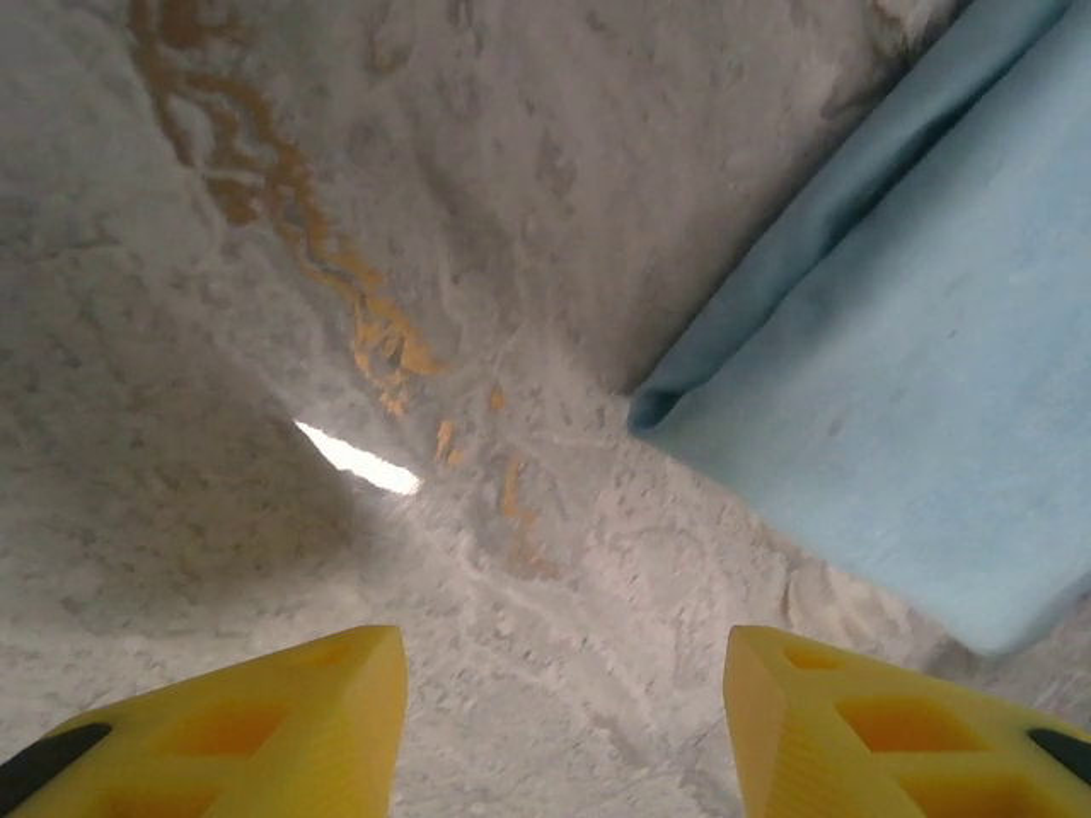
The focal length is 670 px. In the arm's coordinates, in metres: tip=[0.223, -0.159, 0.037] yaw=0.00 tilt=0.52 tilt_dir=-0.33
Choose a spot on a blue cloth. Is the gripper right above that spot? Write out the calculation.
Blue cloth: pixel (880, 379)
Going straight down, the gripper lands at: (488, 540)
Offset right in the image ≈ 0.062 m
Offset up in the image ≈ 0.024 m
Image right, in the arm's axes = (cos(yaw), sin(yaw)) = (cos(0.00), sin(0.00)) = (1.000, 0.000)
Image up, in the arm's axes = (-sin(yaw), cos(yaw)) = (0.000, 1.000)
Move = offset right × image right + offset up × image up = 0.062 × (1.000, 0.000) + 0.024 × (0.000, 1.000) = (0.062, 0.024) m
Target = tip + move = (0.223, -0.159) + (0.062, 0.024) = (0.285, -0.135) m
Distance to move = √(0.062² + 0.024²) = 0.066 m
Lined up (within 0.02 m)? 0.066 ≥ 0.02, so no
